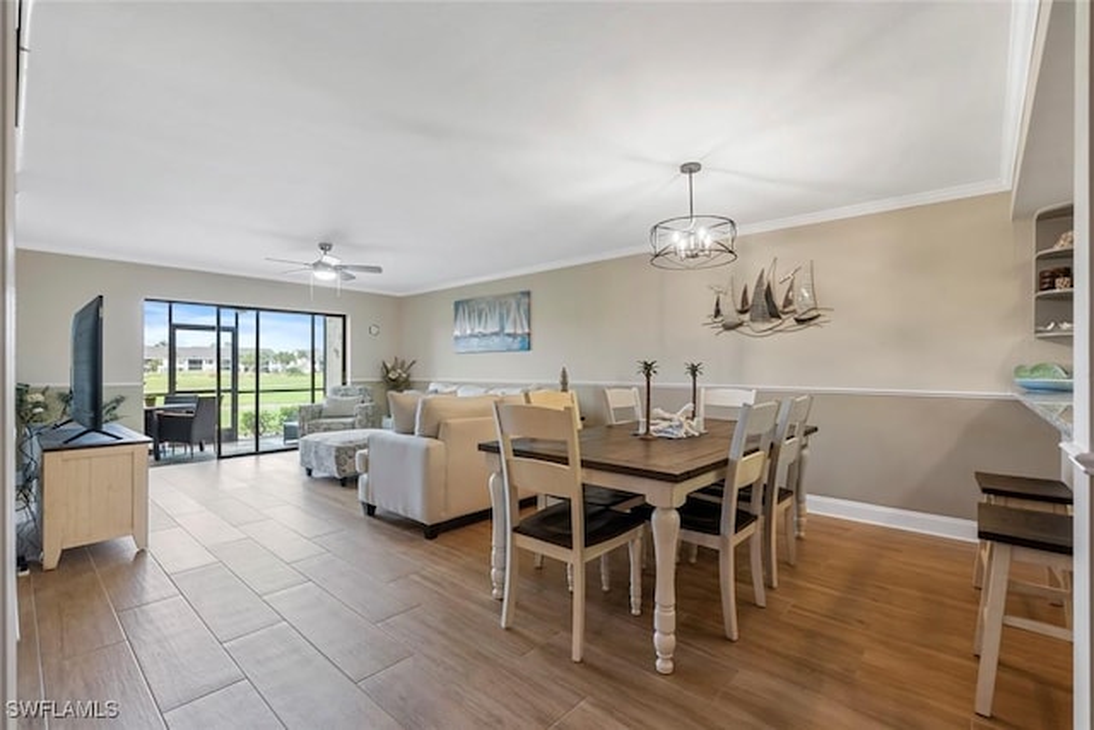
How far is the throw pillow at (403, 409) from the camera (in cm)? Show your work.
Endpoints: (405, 390), (405, 434)
True span ≈ 32.5 cm
Span in the image = 434 − 390 = 44 px
Focal length ≈ 480 px
Distance from the camera = focal length × true span ÷ span in the image = 480 × 32.5 ÷ 44 = 354.5 cm
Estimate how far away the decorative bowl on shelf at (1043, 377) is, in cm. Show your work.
Endpoints: (1014, 378), (1072, 378)
True span ≈ 33.9 cm
Span in the image = 1072 − 1014 = 58 px
Distance from the camera = focal length × true span ÷ span in the image = 480 × 33.9 ÷ 58 = 280.6 cm
